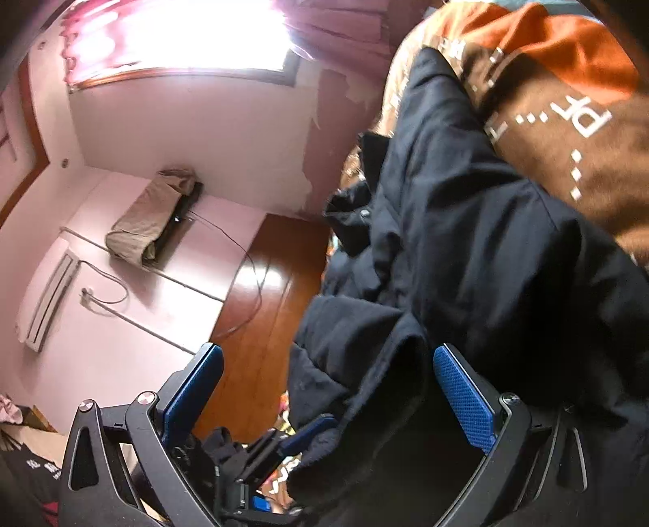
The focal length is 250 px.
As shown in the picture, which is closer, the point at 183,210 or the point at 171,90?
the point at 171,90

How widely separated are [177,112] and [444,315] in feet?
5.820

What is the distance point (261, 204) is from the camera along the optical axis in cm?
167.9

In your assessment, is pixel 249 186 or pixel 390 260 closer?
pixel 390 260

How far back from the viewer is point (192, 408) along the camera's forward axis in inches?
2.95

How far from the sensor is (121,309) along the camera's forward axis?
1.146 meters

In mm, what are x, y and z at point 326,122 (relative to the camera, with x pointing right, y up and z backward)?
(7, 773, -1109)

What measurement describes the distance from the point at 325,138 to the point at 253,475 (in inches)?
53.71

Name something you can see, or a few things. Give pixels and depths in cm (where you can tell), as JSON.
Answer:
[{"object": "wooden headboard", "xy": [260, 300], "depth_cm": 129.4}, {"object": "wall air conditioner", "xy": [49, 304]}]

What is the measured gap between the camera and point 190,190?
156.1 centimetres

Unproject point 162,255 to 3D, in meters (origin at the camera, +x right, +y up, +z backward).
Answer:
(-1.060, 0.124, -1.387)

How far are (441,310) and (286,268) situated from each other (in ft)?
4.399

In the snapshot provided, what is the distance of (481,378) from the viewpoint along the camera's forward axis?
75mm

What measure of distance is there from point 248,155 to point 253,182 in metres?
0.212

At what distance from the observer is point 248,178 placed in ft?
5.004

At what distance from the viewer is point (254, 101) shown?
106.8 centimetres

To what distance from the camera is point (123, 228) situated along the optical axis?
122.9 cm

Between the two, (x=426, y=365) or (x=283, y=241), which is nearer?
(x=426, y=365)
